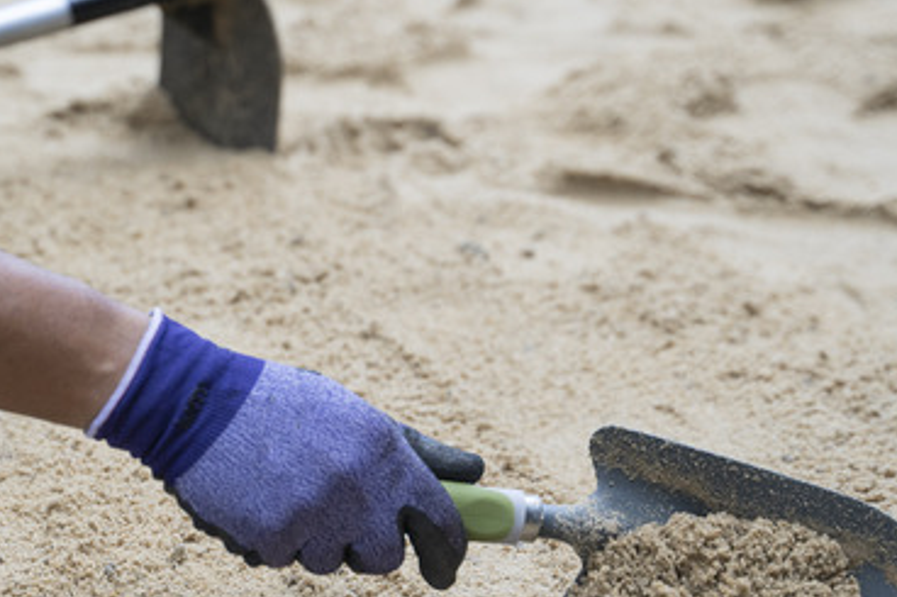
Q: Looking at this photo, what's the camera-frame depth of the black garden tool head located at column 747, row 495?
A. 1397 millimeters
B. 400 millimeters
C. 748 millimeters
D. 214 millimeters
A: C
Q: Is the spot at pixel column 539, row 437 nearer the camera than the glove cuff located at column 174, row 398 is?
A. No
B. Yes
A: A
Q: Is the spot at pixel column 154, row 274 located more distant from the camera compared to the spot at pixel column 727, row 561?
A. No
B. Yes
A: B
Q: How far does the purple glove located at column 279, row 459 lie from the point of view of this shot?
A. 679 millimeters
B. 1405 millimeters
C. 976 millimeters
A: A
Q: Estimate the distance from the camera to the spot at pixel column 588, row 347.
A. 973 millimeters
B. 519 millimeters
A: A
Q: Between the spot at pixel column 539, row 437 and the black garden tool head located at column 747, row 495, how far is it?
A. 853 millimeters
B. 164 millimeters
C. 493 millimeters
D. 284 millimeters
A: B
